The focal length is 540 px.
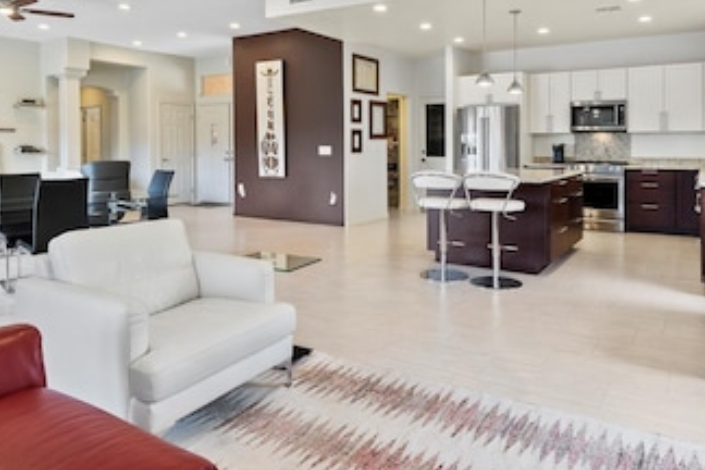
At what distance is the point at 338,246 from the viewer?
6524mm

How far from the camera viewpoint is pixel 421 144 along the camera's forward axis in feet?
31.0

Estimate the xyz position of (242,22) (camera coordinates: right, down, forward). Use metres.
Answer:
(-1.59, -3.14, 7.63)

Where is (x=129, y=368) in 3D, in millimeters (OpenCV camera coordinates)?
(-819, 474, 2174)

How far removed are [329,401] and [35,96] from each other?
29.1ft

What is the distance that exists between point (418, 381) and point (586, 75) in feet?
20.1

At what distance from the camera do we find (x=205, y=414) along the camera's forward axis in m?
2.67

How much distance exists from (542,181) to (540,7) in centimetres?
206

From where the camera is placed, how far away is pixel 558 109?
25.1ft

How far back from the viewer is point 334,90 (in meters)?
7.71

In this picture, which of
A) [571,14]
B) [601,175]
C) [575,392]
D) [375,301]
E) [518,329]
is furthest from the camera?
[601,175]

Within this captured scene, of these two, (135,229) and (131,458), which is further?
(135,229)

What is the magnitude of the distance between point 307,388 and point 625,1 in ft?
16.3

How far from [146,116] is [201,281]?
840 cm

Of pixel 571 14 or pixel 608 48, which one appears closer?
pixel 571 14

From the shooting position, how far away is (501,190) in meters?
4.56

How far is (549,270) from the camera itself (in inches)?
200

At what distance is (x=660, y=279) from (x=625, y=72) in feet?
12.0

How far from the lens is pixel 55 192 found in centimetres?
448

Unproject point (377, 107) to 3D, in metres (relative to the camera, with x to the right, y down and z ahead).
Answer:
(0.42, -2.06, 8.37)

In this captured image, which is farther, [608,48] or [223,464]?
[608,48]

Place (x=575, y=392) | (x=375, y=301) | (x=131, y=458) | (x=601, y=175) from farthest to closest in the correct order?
(x=601, y=175) → (x=375, y=301) → (x=575, y=392) → (x=131, y=458)

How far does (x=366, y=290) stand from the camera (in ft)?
15.2
